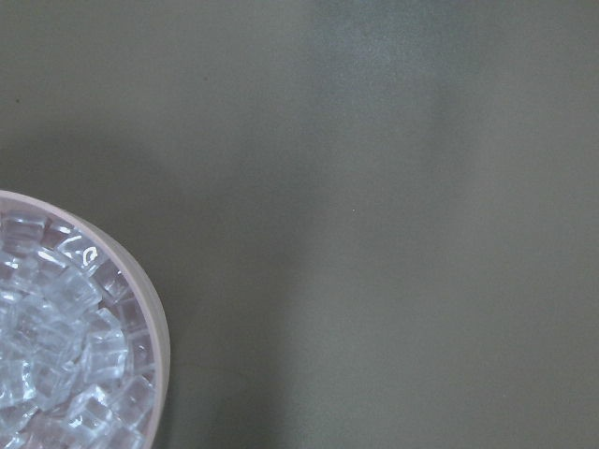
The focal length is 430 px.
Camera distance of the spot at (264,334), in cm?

Approx. 32 centimeters

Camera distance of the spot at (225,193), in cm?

Approx. 32 centimeters

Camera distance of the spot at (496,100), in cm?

Approx. 32 centimeters

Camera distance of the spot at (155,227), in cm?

Approx. 32 centimeters

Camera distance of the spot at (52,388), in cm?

Approx. 26 centimeters

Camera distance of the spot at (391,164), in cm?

Approx. 32 centimeters

